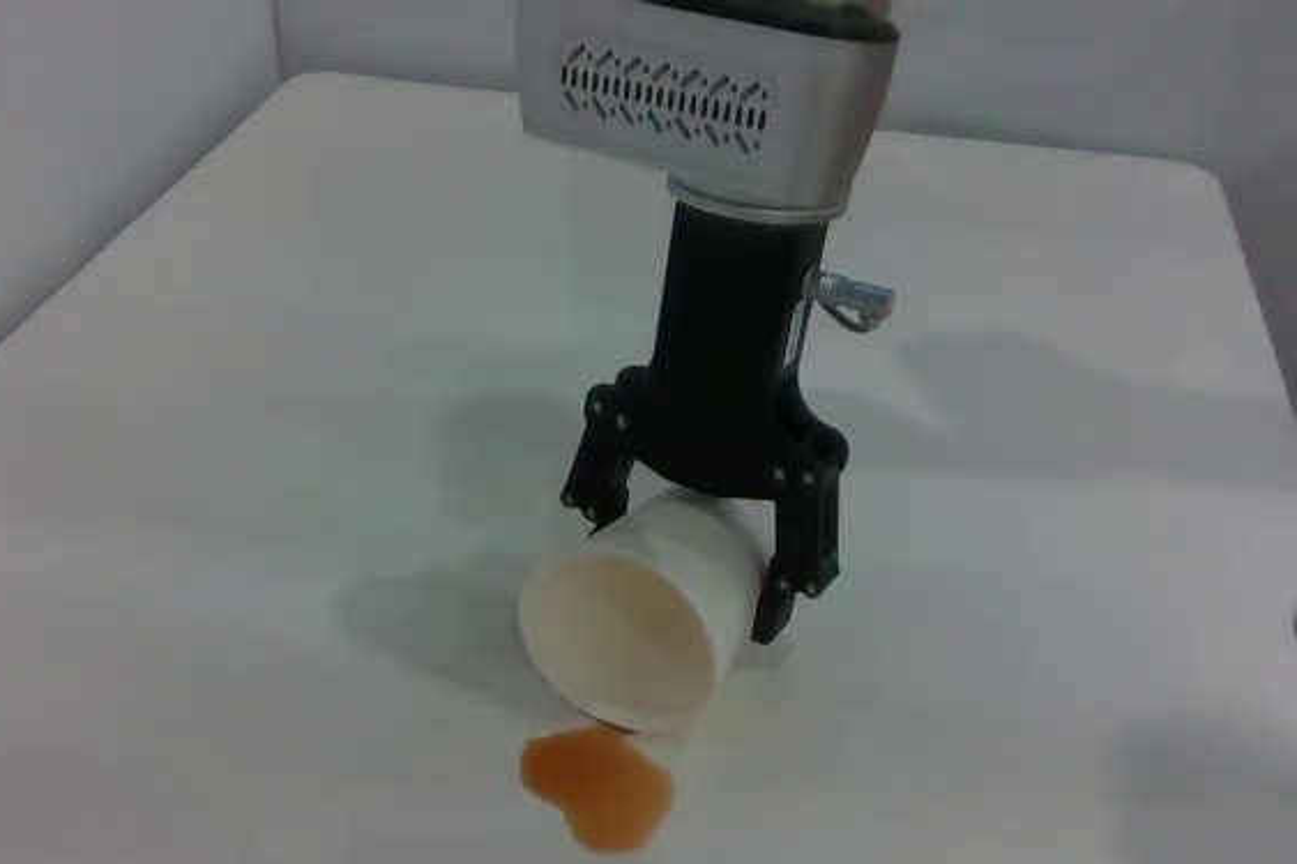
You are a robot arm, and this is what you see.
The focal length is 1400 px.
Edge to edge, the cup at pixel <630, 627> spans 8cm.
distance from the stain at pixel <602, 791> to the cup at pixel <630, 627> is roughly 5cm
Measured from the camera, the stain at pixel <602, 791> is 46cm away.
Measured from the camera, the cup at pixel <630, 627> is 46cm away.
